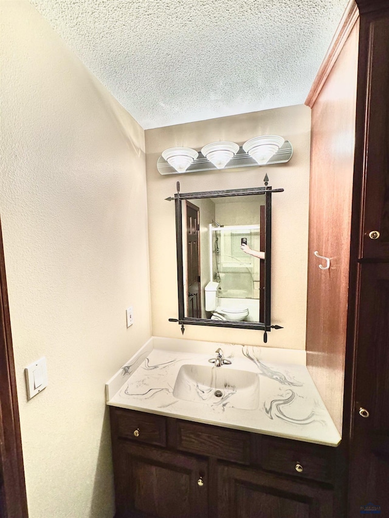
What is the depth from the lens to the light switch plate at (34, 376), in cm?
78.7
